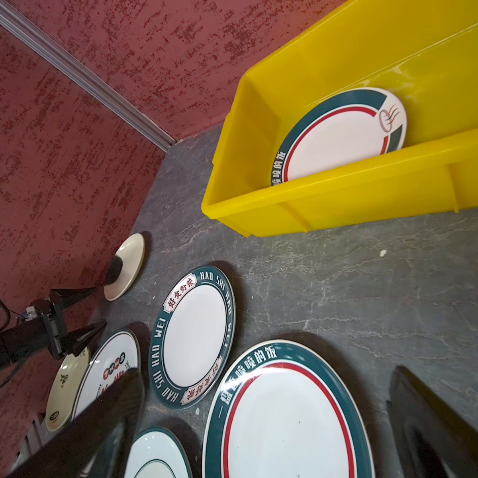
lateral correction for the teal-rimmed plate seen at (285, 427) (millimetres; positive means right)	22
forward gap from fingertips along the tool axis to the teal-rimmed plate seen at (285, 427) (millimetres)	90
